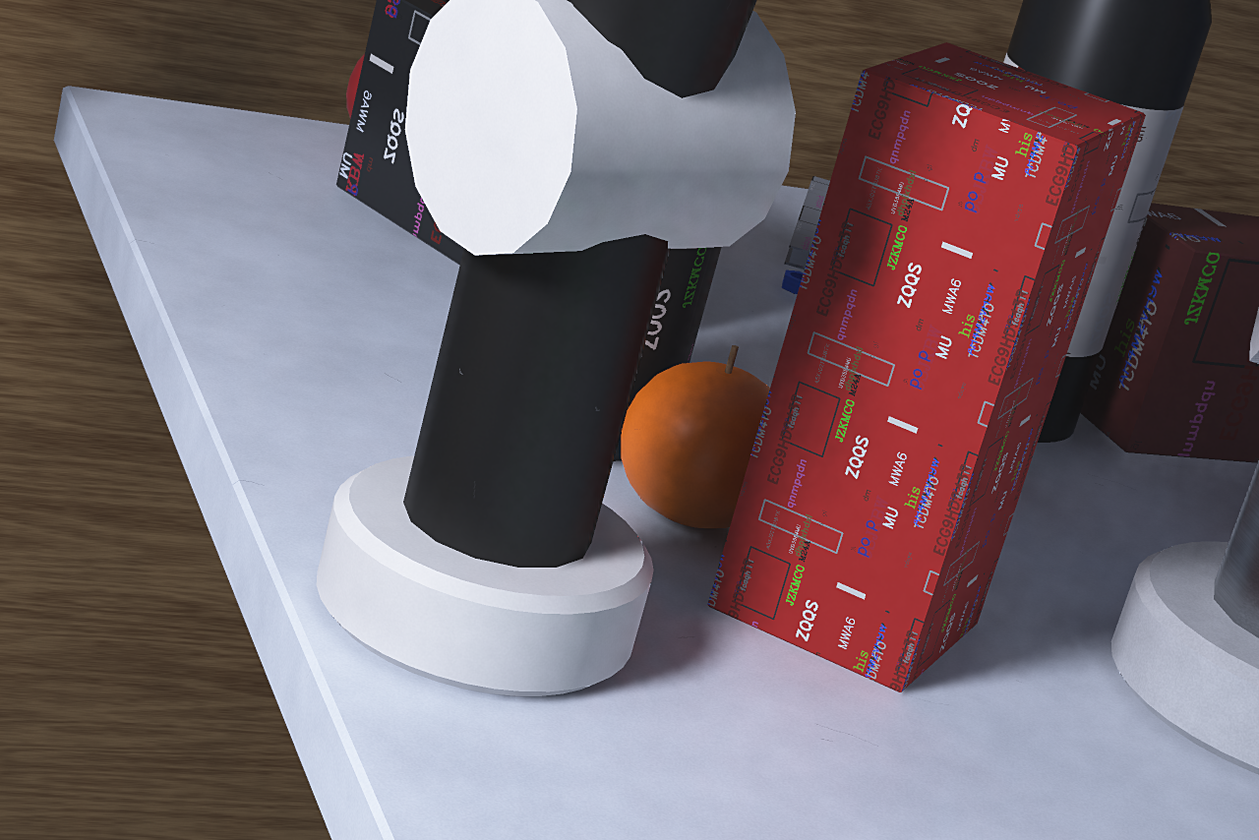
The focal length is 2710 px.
<question>Which is the more distant of the surface at (x=1083, y=340) and the box at (x=922, y=357)?</question>
<answer>The surface at (x=1083, y=340).</answer>
<question>What is the depth value of the surface at (x=1219, y=302)?</question>
<answer>45.2 in.</answer>
<question>Distance, the surface at (x=828, y=411) to the box at (x=922, y=357)?</question>
<answer>1.5 in.</answer>
<question>Distance of the surface at (x=1103, y=94) from the lens?</question>
<answer>42.9 in.</answer>
<question>How far is the surface at (x=166, y=546) to the surface at (x=959, y=235)?</question>
<answer>39.9 in.</answer>
<question>Which is the far one, the surface at (x=959, y=235) or the surface at (x=166, y=546)?</question>
<answer>The surface at (x=166, y=546).</answer>
